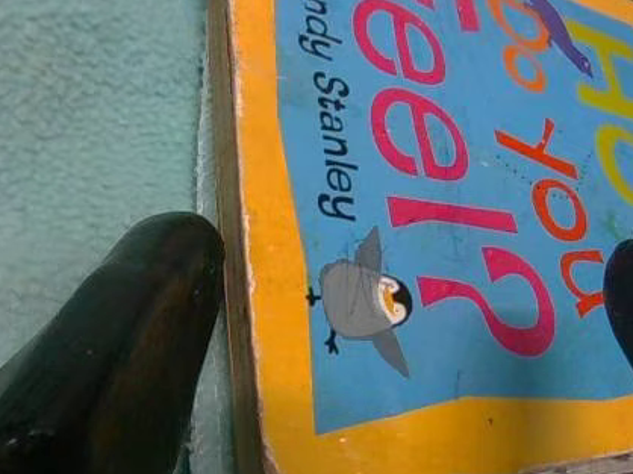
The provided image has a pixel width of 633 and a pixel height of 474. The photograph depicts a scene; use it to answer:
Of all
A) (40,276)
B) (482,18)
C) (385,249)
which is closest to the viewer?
(40,276)

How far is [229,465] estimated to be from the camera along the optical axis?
0.09m

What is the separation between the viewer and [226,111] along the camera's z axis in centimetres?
11.0

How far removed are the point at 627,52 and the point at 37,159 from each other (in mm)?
197

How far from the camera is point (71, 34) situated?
0.354 ft

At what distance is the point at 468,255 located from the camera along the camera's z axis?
12.3cm

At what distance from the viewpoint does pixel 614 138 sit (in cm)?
17.8

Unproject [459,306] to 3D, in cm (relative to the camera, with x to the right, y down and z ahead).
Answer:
(2.7, 1.3, 11.6)

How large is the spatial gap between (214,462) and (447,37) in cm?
11.2

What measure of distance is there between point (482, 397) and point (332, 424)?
32 mm

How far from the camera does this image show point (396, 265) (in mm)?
111

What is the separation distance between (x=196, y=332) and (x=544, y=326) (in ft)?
0.25

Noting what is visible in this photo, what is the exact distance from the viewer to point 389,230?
0.11 metres

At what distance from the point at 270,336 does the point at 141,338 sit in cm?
2.6

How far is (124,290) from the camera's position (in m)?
0.08

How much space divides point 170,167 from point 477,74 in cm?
8.4

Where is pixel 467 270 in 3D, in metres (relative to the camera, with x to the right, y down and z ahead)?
(0.030, 0.007, 0.121)

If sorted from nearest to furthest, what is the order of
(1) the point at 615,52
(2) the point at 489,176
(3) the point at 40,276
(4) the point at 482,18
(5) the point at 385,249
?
(3) the point at 40,276 → (5) the point at 385,249 → (2) the point at 489,176 → (4) the point at 482,18 → (1) the point at 615,52

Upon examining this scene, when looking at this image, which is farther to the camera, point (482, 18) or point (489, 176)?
point (482, 18)

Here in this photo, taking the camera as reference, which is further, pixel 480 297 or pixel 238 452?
pixel 480 297

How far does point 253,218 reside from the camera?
101 mm

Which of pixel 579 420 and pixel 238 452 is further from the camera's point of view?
pixel 579 420

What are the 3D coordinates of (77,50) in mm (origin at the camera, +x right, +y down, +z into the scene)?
(-40, -31, 107)
